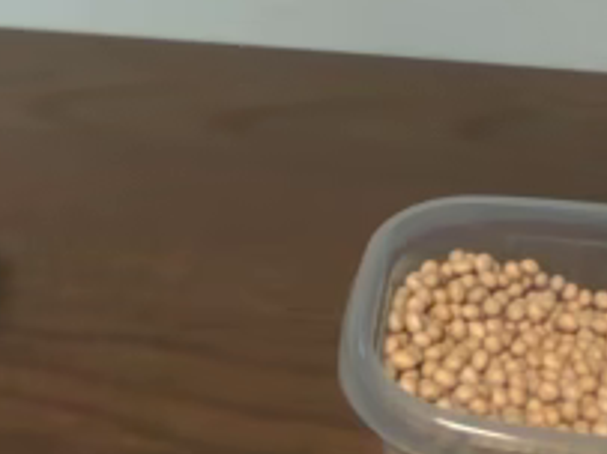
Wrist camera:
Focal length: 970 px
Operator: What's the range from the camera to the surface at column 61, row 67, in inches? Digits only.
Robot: 23.7
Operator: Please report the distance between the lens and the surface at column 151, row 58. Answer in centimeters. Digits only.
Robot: 61.5
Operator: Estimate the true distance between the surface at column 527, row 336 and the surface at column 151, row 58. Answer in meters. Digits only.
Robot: 0.382
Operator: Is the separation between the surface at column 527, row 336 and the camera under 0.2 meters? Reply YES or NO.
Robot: NO
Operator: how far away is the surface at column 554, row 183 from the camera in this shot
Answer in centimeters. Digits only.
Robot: 48.4
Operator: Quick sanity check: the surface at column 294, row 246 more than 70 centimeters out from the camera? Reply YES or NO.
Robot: NO
